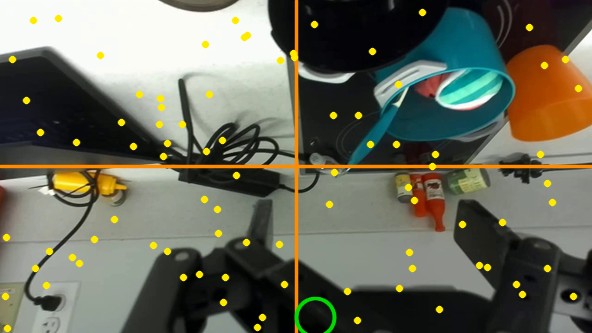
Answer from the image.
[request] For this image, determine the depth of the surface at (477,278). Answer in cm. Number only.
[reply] 59.7
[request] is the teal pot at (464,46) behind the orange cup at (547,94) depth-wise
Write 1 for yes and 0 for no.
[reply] 0
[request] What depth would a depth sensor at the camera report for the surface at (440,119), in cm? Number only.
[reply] 34.8
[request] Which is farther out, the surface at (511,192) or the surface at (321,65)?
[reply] surface at (511,192)
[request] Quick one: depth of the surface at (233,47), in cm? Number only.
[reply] 35.8
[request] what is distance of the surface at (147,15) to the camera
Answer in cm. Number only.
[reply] 32.1
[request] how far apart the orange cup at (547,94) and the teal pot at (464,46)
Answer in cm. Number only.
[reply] 11.3
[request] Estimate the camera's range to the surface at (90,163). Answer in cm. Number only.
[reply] 47.8
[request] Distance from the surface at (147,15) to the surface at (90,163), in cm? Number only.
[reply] 25.7
